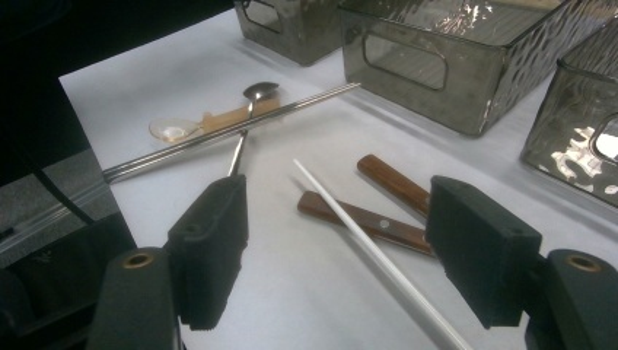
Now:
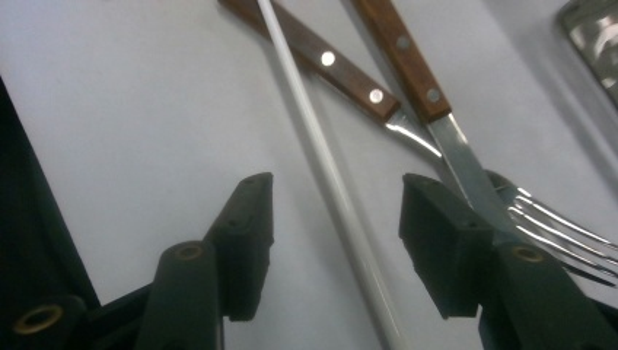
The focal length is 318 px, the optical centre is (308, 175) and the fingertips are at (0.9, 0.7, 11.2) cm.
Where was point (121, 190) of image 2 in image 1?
out of view
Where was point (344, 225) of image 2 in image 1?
out of view
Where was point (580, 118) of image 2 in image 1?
[586, 215]
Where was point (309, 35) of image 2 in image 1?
[367, 213]
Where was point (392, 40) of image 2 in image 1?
[422, 201]
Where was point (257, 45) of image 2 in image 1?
[332, 231]
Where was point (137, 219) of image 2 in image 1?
out of view
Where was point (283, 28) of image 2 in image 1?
[348, 213]
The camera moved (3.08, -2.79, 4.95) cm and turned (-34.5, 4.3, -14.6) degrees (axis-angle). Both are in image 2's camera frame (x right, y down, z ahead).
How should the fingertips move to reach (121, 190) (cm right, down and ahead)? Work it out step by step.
Match in image 1: out of view, so can't triangulate
Depth ~ 13.8 cm
Right of the camera = (x - centre x) * depth / focal length = (121 - 308) * 13.8 / 318 = -8.1 cm
Down from the camera = (y - centre y) * depth / focal length = (190 - 175) * 13.8 / 318 = 0.7 cm
From the fingertips = (right, down, depth) - fingertips = (-8.1, 0.7, 13.8) - (0.9, 0.7, 11.2) = (-9.0, 0.0, 2.6) cm
Between the fingers? no
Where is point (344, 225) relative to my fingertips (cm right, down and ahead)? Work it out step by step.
Match in image 1: out of view, so can't triangulate
Depth ~ 13.8 cm
Right of the camera = (x - centre x) * depth / focal length = (344 - 308) * 13.8 / 318 = 1.6 cm
Down from the camera = (y - centre y) * depth / focal length = (225 - 175) * 13.8 / 318 = 2.2 cm
From the fingertips = (right, down, depth) - fingertips = (1.6, 2.2, 13.8) - (0.9, 0.7, 11.2) = (0.7, 1.5, 2.6) cm
Between the fingers? no
